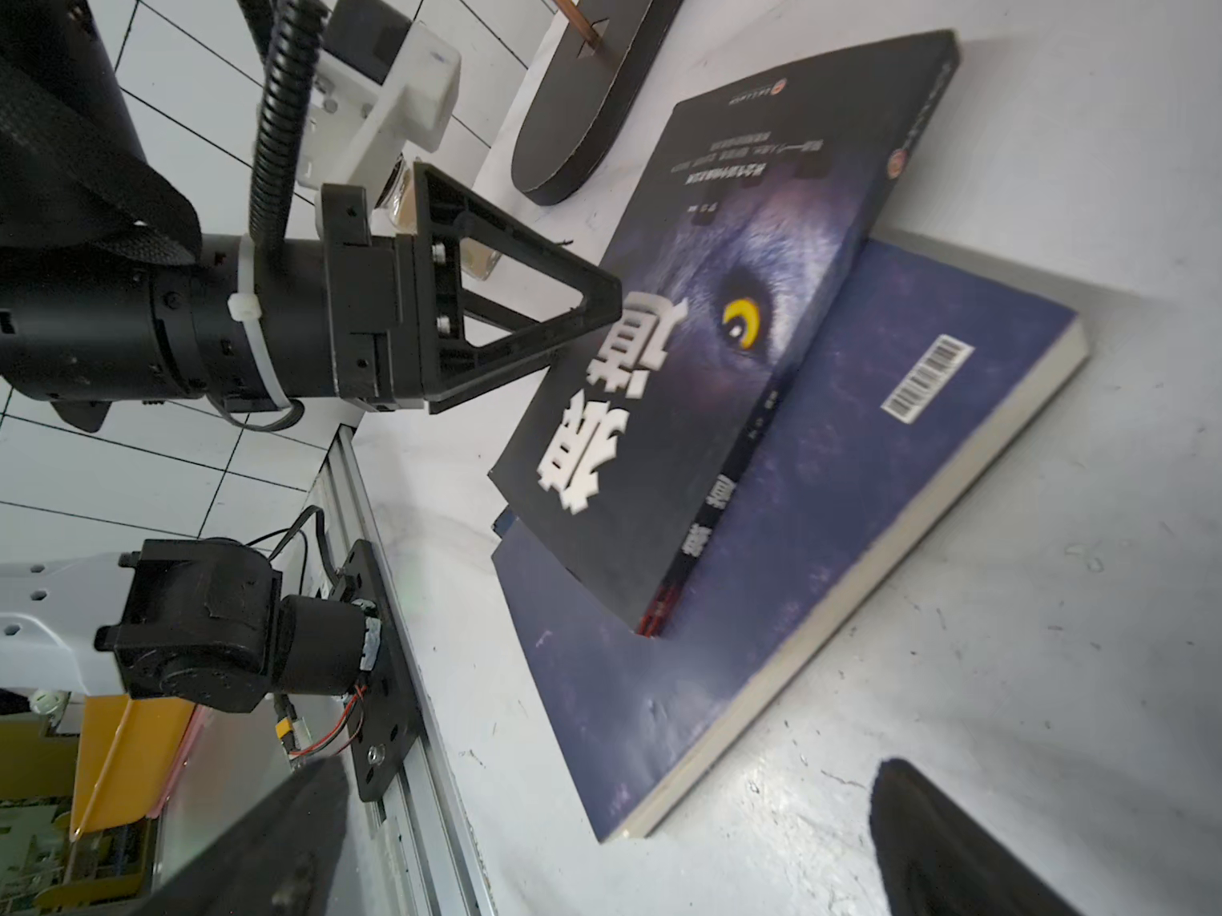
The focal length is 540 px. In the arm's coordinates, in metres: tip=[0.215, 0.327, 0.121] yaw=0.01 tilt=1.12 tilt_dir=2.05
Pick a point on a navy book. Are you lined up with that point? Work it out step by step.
Navy book: at (941, 358)
Spot straight below the gripper: (845, 784)
Offset right in the picture ≈ 0.059 m
Offset up in the picture ≈ 0.099 m
Picture right, in the arm's axes = (cos(yaw), sin(yaw)) = (cos(0.01), sin(0.01)) = (1.000, 0.010)
Picture up, in the arm's axes = (-sin(yaw), cos(yaw)) = (-0.010, 1.000)
Move = offset right × picture right + offset up × picture up = 0.059 × (1.000, 0.010) + 0.099 × (-0.010, 1.000) = (0.058, 0.100) m
Target = tip + move = (0.215, 0.327) + (0.058, 0.100) = (0.273, 0.427) m
Distance to move = √(0.058² + 0.100²) = 0.116 m
Lined up (within 0.02 m)? 0.116 ≥ 0.02, so no
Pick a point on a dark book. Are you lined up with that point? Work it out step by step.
Dark book: at (775, 165)
Spot straight below the gripper: (845, 784)
Offset right in the picture ≈ 0.028 m (measured parallel to the ground, though from here the point appears left of the landing spot)
Offset up in the picture ≈ 0.194 m
Picture right, in the arm's axes = (cos(yaw), sin(yaw)) = (cos(0.01), sin(0.01)) = (1.000, 0.010)
Picture up, in the arm's axes = (-sin(yaw), cos(yaw)) = (-0.010, 1.000)
Move = offset right × picture right + offset up × picture up = 0.028 × (1.000, 0.010) + 0.194 × (-0.010, 1.000) = (0.026, 0.194) m
Target = tip + move = (0.215, 0.327) + (0.026, 0.194) = (0.241, 0.521) m
Distance to move = √(0.026² + 0.194²) = 0.196 m
Lined up (within 0.02 m)? 0.196 ≥ 0.02, so no
